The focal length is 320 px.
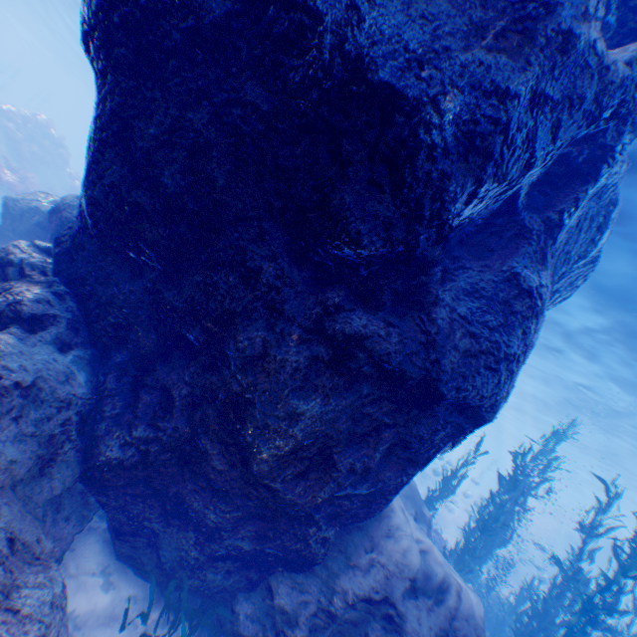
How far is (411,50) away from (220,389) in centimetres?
382

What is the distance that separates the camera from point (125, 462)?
394cm

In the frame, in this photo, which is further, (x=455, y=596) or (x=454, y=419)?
(x=455, y=596)

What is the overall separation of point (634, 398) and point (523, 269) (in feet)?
62.0

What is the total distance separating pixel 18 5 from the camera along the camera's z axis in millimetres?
37500

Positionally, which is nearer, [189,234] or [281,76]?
[281,76]

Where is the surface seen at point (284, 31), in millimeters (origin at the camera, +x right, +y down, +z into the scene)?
(-283, -2367, 2625)

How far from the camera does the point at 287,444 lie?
3.39 m

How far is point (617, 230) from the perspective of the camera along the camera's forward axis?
31.0 ft

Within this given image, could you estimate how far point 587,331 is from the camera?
14.4 m

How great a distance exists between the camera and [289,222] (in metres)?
3.35

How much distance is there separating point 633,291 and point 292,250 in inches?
521

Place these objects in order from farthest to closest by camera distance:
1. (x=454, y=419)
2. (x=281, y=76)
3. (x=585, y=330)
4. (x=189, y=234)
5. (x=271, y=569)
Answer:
(x=585, y=330), (x=271, y=569), (x=454, y=419), (x=189, y=234), (x=281, y=76)

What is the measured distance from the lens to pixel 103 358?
4527 mm

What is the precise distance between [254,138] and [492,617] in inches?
654

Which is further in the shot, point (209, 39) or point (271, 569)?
point (271, 569)

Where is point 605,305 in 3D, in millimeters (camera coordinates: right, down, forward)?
(11065, -518, 12273)

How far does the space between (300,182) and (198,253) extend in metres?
1.41

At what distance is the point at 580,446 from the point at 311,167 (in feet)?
122

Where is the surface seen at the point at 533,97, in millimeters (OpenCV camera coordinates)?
(2046, -2102, 3023)

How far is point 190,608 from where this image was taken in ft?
15.7

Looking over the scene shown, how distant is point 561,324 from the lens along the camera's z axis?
50.3ft

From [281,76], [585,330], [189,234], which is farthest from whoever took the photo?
[585,330]
